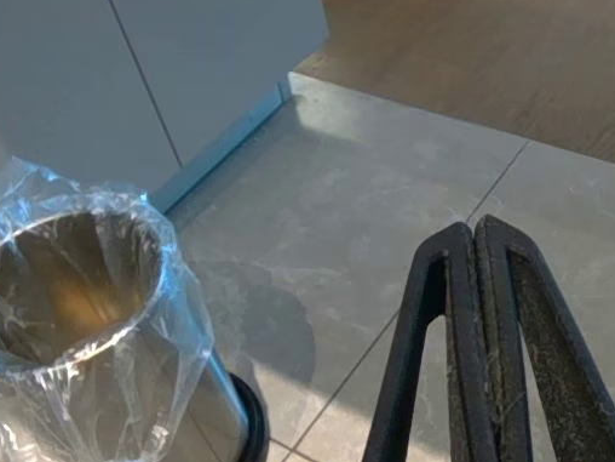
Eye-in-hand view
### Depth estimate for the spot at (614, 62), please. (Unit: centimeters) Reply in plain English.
125 centimeters.

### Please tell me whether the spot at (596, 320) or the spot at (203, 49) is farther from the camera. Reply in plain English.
The spot at (203, 49) sits farther back.

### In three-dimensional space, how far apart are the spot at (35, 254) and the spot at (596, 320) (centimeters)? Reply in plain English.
Best guess: 62 centimeters.

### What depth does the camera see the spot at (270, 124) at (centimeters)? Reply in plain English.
Around 130 centimeters.

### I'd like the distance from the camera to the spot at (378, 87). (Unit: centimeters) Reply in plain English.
The depth is 132 centimeters.

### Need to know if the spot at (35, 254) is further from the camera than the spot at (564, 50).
No

